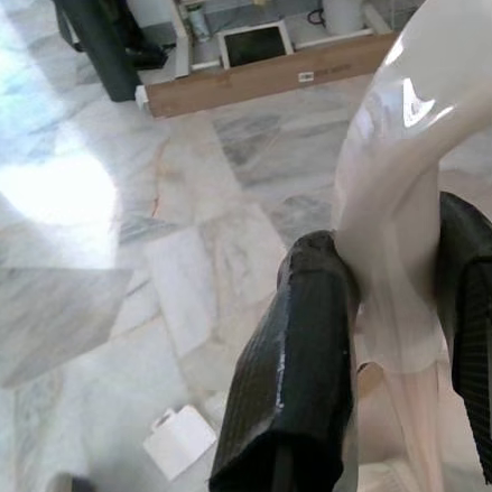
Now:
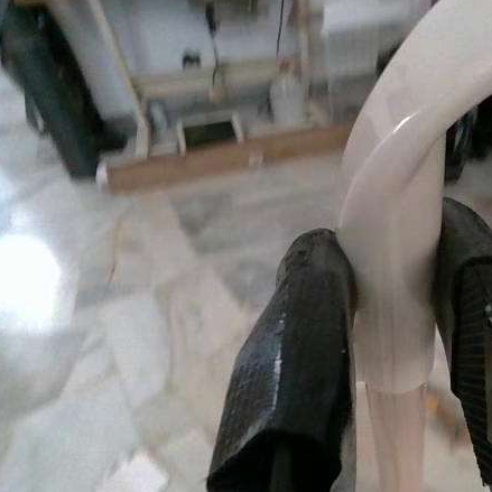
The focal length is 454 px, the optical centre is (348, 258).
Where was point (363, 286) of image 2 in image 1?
moved
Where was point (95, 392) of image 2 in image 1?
[142, 337]
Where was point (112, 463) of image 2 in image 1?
[160, 413]
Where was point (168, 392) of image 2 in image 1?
[215, 342]
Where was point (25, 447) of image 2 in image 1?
[77, 389]
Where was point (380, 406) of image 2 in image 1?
moved
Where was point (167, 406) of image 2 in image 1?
[214, 356]
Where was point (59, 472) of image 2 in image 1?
[110, 418]
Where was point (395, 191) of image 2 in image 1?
moved
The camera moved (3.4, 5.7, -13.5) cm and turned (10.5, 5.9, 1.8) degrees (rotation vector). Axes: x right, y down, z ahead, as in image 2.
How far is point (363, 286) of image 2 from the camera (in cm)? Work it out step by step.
Match in image 1: it moved, so can't triangulate
Depth by eye ~ 8.9 cm
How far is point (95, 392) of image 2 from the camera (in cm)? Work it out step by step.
Match in image 1: (142, 337)
Lens distortion: small
Corrected for the turn = (142, 337) rotated by (-10.5, -5.9, -1.8) degrees = (74, 442)
Disparity in y = 442 - 392 = 50 px
Pixels from centre = 442 - 258 = 184 px
Depth = (focal length * move down - pixels from centre * move ahead) / disparity = (454 * 5.7 - 184 * (-13.5)) / 50 = (2587.8 - (-2484)) / 50 = 5071.8 / 50 = 101.4 cm
